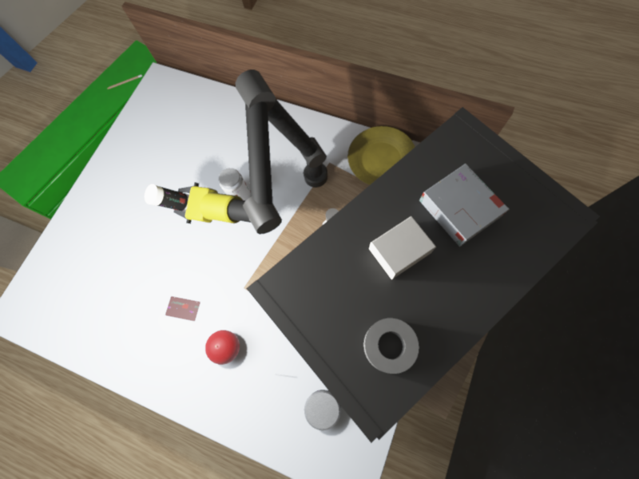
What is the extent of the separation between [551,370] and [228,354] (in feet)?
2.740

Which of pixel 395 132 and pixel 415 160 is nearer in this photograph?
pixel 415 160

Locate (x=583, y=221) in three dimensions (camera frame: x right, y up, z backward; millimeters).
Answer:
(348, 24, -483)

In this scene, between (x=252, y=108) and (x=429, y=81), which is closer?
(x=252, y=108)

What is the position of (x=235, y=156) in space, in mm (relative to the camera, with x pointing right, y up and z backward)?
(-255, 250, -1109)

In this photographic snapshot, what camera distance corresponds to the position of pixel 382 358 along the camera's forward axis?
1.403ft

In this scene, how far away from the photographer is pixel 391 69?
6.610ft

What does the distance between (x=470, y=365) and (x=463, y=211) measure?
570mm

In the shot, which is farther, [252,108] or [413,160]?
[252,108]

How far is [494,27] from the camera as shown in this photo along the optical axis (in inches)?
81.18

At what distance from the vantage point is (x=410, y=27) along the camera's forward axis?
2.098 metres

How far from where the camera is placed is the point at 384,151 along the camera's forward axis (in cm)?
107.9

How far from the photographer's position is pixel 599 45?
198.2 centimetres

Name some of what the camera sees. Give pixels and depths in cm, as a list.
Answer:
- can [322,410]: 84.5 cm
- bottle [166,198]: 77.5 cm
- box [402,247]: 45.7 cm

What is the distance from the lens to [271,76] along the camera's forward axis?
110.1 centimetres

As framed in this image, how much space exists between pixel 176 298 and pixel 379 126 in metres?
0.753

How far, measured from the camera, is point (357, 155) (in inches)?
42.29

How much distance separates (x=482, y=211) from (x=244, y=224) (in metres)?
0.709
